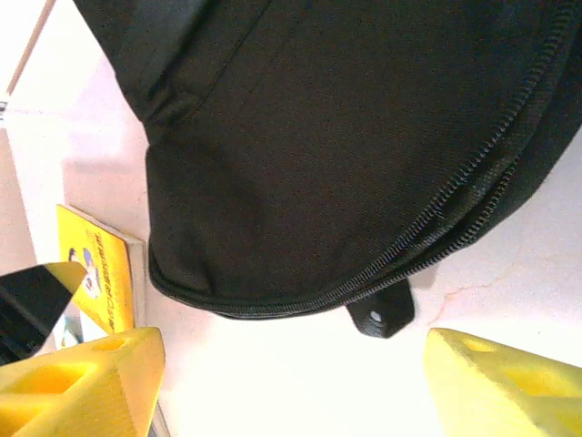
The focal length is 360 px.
What depth does the camera see point (154, 139) at? A rough figure will do.
Roughly 281 mm.
What distance separates point (70, 55) from the camera? A rough figure will do.
Roughly 460 mm.
distance from camera to point (389, 397)? A rough figure will do.
Roughly 221 mm.
Give me the depth of point (208, 208). A rough figure will do.
Roughly 217 mm.
